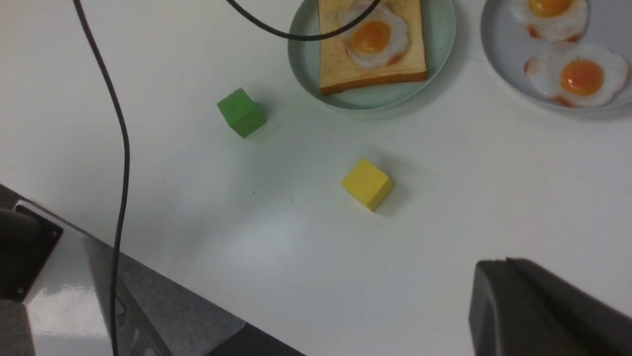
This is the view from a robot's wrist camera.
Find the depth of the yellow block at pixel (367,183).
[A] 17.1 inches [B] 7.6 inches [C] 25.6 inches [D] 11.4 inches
A

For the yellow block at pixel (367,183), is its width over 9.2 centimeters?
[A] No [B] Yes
A

